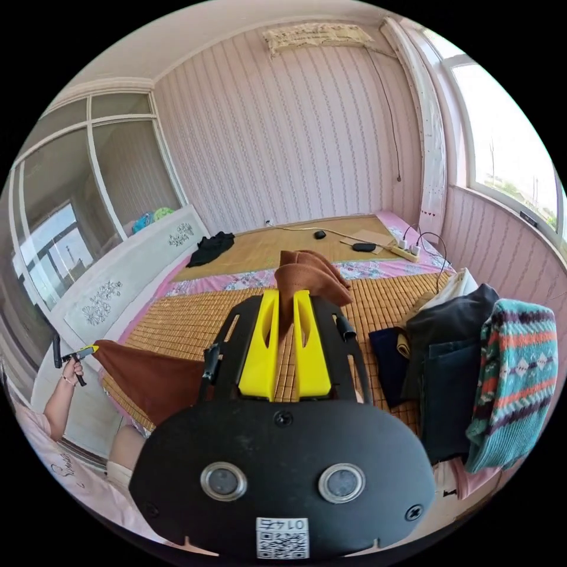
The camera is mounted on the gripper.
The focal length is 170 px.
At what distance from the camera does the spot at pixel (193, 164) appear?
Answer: 1287 millimeters
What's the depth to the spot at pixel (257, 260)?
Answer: 1126 millimeters
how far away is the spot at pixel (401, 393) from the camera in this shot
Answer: 307 millimeters
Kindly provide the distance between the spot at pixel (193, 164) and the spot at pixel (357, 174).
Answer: 1642 millimeters
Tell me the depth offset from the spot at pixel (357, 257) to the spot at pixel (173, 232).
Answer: 489 millimeters
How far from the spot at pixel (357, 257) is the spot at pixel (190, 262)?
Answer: 1386 millimeters
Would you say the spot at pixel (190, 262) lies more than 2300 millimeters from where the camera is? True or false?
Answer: false
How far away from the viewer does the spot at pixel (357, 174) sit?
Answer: 1190 millimeters
